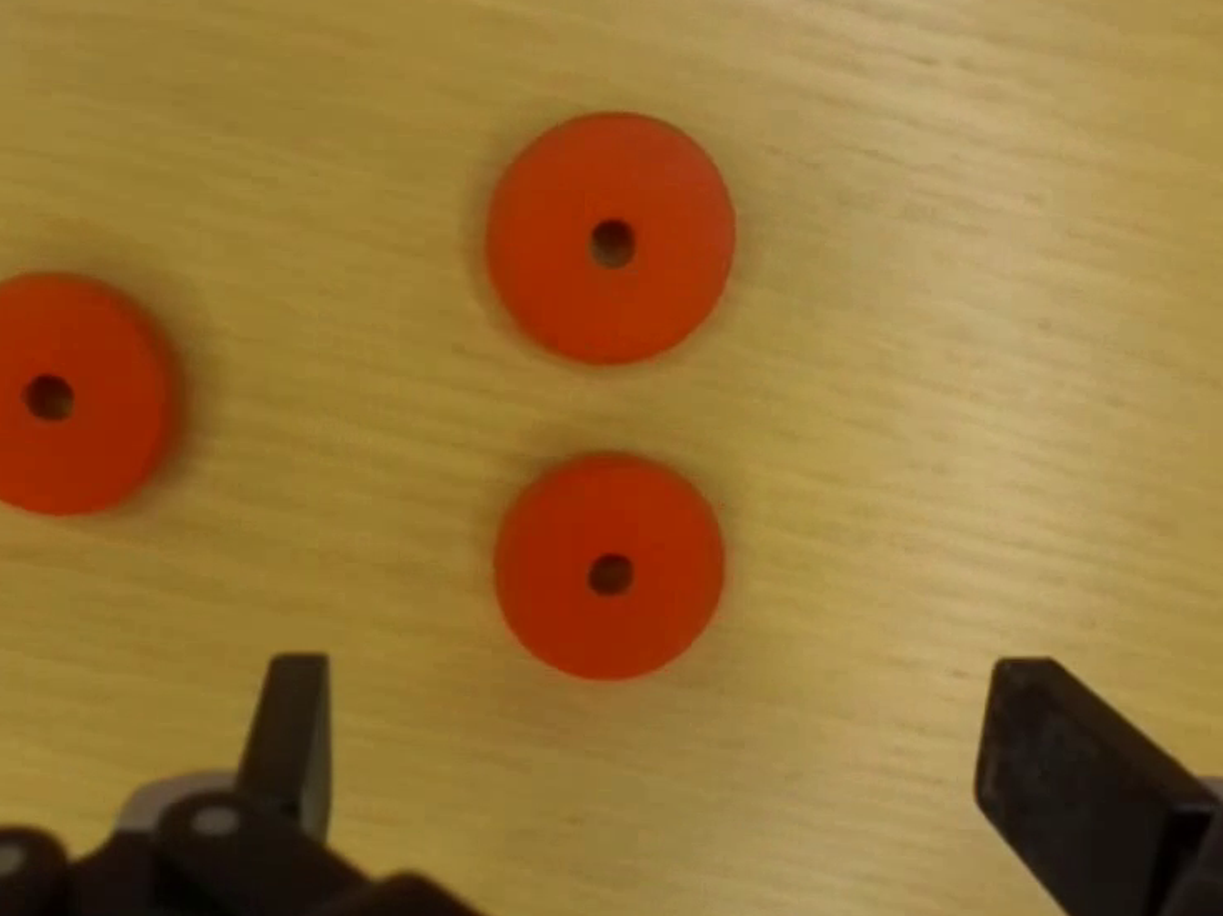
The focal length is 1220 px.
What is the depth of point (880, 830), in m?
0.218
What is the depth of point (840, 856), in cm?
22.0
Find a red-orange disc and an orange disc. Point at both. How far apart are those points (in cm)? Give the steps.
Red-orange disc: pixel (613, 212), depth ≈ 18.2 cm
Orange disc: pixel (605, 562), depth ≈ 19.8 cm
Gap across the image ≈ 5.3 cm
Depth gap = 19.8 - 18.2 = 1.6 cm
Total distance = sqrt(gap across the image^2 + depth gap^2) = sqrt(5.3^2 + 1.6^2) = 5.5 cm
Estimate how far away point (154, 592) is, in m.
0.204
